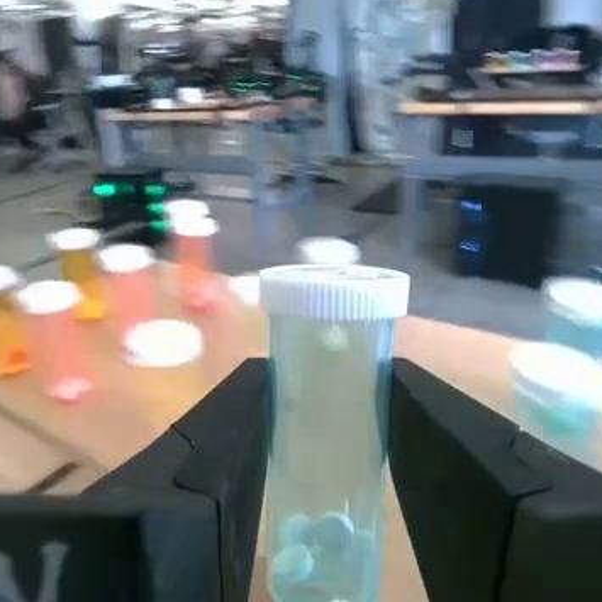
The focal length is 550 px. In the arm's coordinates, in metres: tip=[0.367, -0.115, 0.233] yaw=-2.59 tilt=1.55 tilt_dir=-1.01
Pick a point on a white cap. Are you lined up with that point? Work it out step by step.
White cap: pixel (334, 292)
Spot straight below the gripper: (320, 385)
Offset right in the picture ≈ 0.004 m
Offset up in the picture ≈ -0.008 m (measured parallel to the ground, though from here the point appears above the landing spot)
Picture right, in the arm's axes = (cos(yaw), sin(yaw)) = (cos(-2.59), sin(-2.59)) = (-0.852, -0.524)
Picture up, in the arm's axes = (-sin(yaw), cos(yaw)) = (0.524, -0.852)
Move = offset right × picture right + offset up × picture up = 0.004 × (-0.852, -0.524) + (-0.008) × (0.524, -0.852) = (-0.008, 0.005) m
Goal = tip + move = (0.367, -0.115) + (-0.008, 0.005) = (0.359, -0.110) m
Length of the move = √((-0.008)² + 0.005²) = 0.009 m
Lined up (within 0.02 m)? 0.009 < 0.02, so yes
